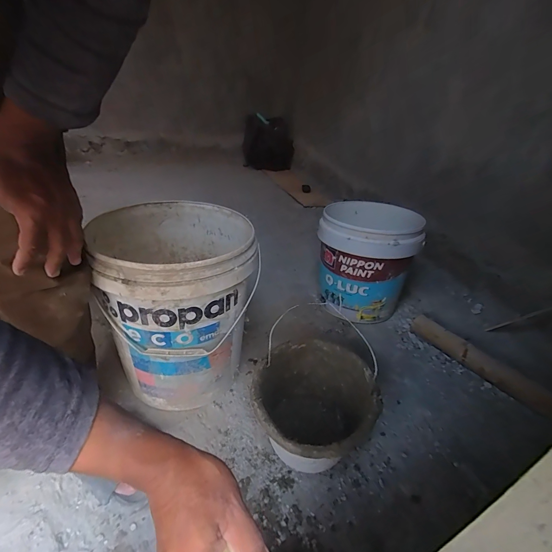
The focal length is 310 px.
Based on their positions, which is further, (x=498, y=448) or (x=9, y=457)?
(x=498, y=448)

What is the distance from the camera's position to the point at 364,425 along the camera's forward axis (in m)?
0.466

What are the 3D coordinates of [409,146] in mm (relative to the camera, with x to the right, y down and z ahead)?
(585, -565, 1395)

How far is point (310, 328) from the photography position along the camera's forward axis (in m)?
0.919

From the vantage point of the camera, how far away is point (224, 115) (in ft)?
8.442

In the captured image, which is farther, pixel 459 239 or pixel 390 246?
pixel 459 239

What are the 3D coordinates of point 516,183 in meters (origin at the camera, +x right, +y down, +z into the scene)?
(0.728, -0.277, 0.960)

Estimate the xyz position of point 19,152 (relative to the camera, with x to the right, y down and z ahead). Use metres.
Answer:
(-0.269, -0.128, 0.320)

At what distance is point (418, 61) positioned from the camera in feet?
4.189

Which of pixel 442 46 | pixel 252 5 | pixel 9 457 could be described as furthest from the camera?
pixel 252 5

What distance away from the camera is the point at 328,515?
49.5cm

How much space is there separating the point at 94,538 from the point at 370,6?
2049 millimetres

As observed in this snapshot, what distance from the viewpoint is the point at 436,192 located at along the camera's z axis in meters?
1.291

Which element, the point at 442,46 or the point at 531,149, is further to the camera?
the point at 442,46

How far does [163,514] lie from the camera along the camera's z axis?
232 millimetres

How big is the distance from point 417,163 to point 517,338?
0.834 meters

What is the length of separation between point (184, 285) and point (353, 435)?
34.2cm

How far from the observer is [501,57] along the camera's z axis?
3.281ft

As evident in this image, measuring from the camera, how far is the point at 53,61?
30.0 cm

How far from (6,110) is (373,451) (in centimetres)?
75.9

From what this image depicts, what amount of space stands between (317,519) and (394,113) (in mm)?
1541

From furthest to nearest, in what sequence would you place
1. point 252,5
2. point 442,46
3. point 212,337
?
point 252,5 → point 442,46 → point 212,337

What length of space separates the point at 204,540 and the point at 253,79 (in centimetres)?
279.6
